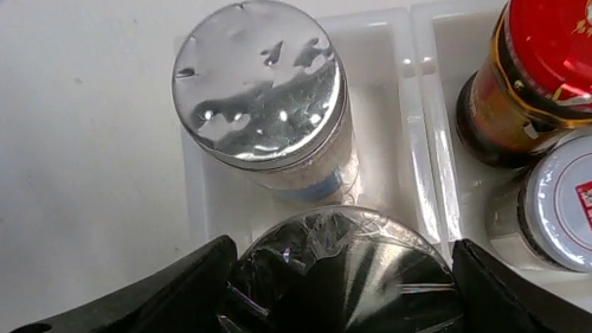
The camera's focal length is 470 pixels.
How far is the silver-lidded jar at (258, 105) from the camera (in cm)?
15.3
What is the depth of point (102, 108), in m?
0.309
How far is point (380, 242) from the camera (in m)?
0.117
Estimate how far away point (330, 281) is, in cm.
11.5
